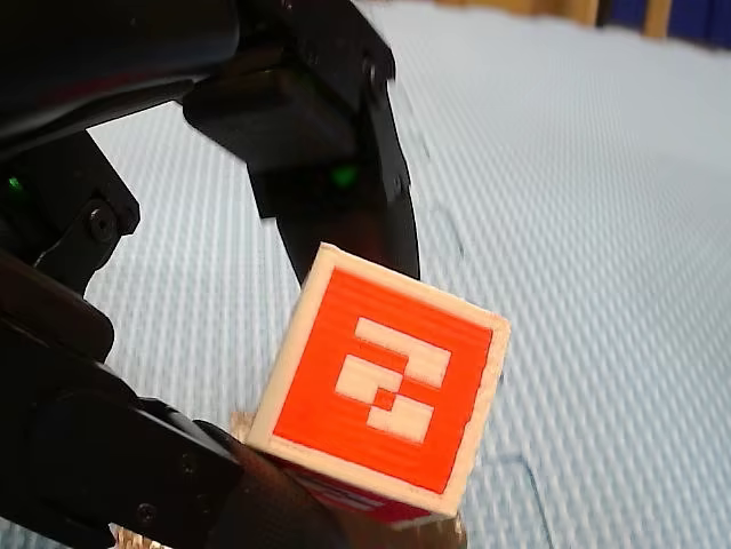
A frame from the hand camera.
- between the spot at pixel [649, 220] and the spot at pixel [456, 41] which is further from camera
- The spot at pixel [456, 41] is the farther one.
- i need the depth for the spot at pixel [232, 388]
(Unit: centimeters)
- 18.4 centimeters from the camera.
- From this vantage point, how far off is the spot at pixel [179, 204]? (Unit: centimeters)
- Around 25.8 centimeters.
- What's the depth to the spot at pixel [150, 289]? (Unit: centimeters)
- 21.6 centimeters or so.
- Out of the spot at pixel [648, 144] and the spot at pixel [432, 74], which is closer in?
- That would be the spot at pixel [648, 144].
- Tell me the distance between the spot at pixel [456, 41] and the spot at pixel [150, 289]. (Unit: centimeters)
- roughly 28.5 centimeters
